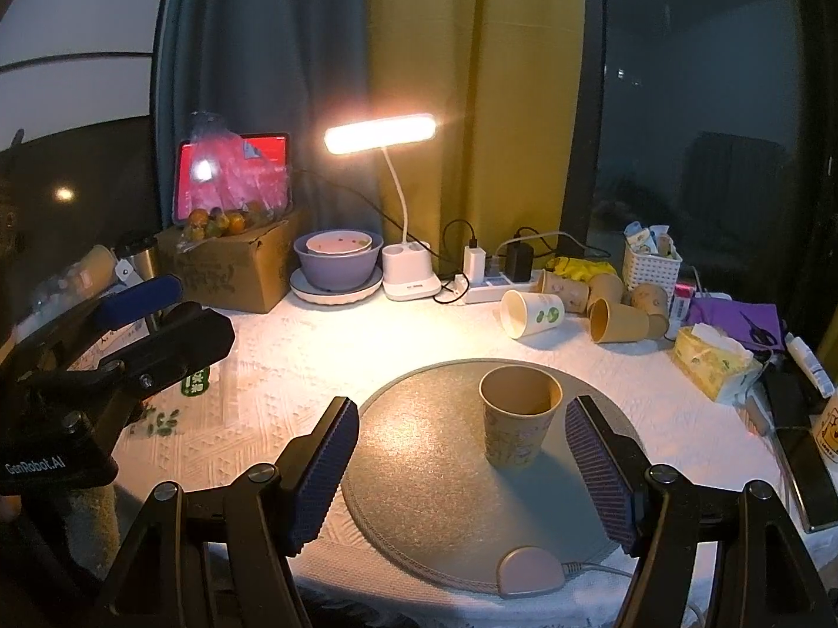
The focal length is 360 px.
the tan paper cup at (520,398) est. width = 5.7 centimeters
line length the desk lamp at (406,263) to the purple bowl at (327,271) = 14.6 centimeters
